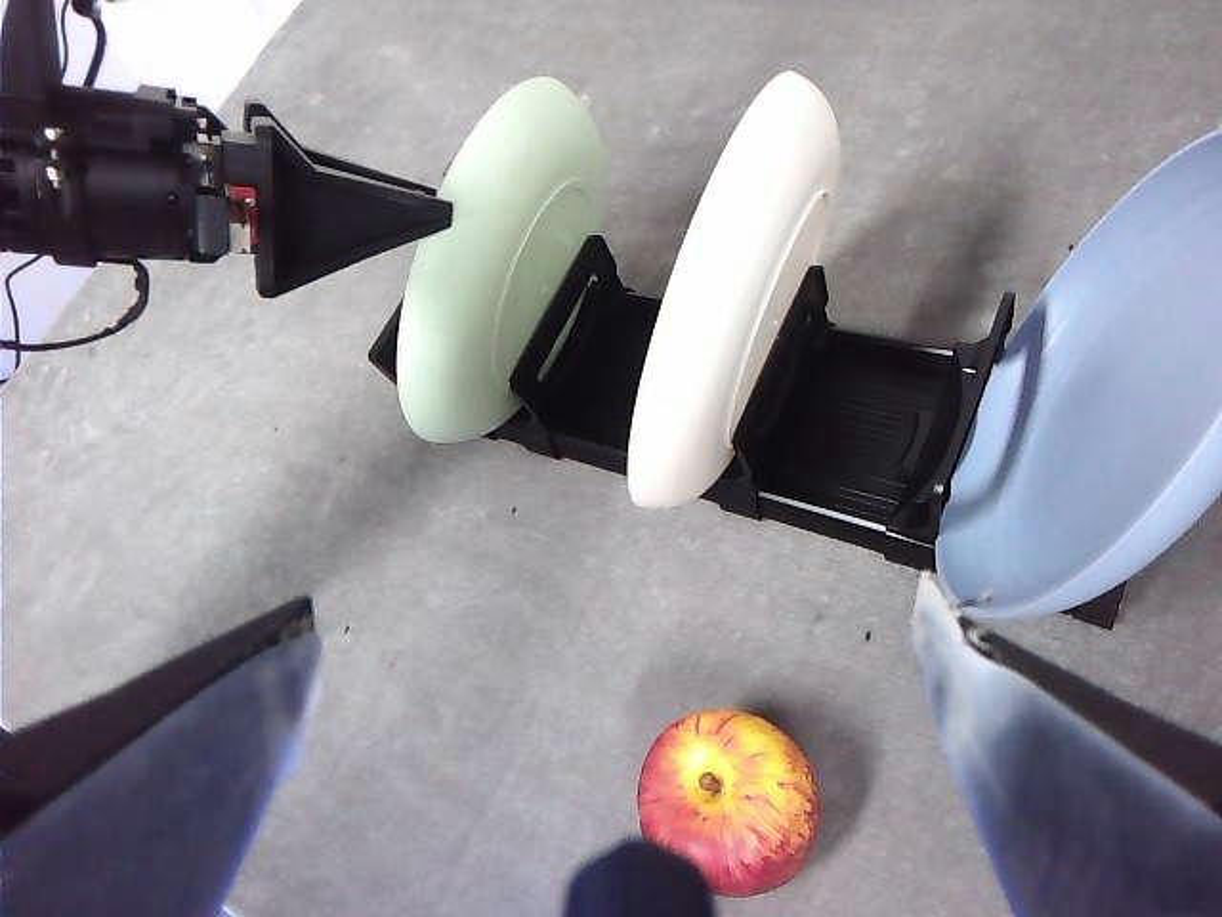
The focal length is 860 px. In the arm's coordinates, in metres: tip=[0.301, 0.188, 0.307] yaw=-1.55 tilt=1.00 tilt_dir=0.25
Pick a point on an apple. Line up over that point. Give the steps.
Apple: at (728, 793)
Where the gripper would land: (840, 884)
Gap right in the image: about -0.033 m
Gap up in the image: about 0.026 m
Image right, in the arm's axes = (cos(yaw), sin(yaw)) = (cos(-1.55), sin(-1.55)) = (0.021, -1.000)
Image up, in the arm's axes = (-sin(yaw), cos(yaw)) = (1.000, 0.021)
Move = gap right * image right + gap up * image up = -0.033 * (0.021, -1.000) + 0.026 * (1.000, 0.021) = (0.025, 0.034) m
Target = tip + move = (0.301, 0.188) + (0.025, 0.034) = (0.326, 0.222) m
Distance to move = sqrt(0.025^2 + 0.034^2) = 0.042 m
Lined up already (within 0.02 m)? 0.042 >= 0.02, so no
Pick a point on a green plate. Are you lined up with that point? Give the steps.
Green plate: at (524, 180)
Where the gripper would land: (840, 884)
Gap right in the image: about -0.087 m
Gap up in the image: about 0.269 m
Image right, in the arm's axes = (cos(yaw), sin(yaw)) = (cos(-1.55), sin(-1.55)) = (0.021, -1.000)
Image up, in the arm's axes = (-sin(yaw), cos(yaw)) = (1.000, 0.021)
Move = gap right * image right + gap up * image up = -0.087 * (0.021, -1.000) + 0.269 * (1.000, 0.021) = (0.267, 0.093) m
Target = tip + move = (0.301, 0.188) + (0.267, 0.093) = (0.568, 0.281) m
Distance to move = sqrt(0.267^2 + 0.093^2) = 0.283 m
Lined up (within 0.02 m)? 0.283 >= 0.02, so no
